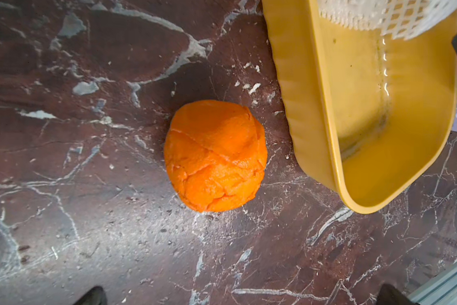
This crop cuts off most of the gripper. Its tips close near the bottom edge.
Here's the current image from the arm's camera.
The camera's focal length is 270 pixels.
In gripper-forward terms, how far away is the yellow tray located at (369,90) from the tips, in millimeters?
217 mm more.
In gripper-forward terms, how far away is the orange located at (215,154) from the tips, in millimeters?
67 mm more.
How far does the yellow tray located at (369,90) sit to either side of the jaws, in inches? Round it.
Looks like 5 in right.
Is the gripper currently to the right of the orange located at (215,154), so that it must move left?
Yes.
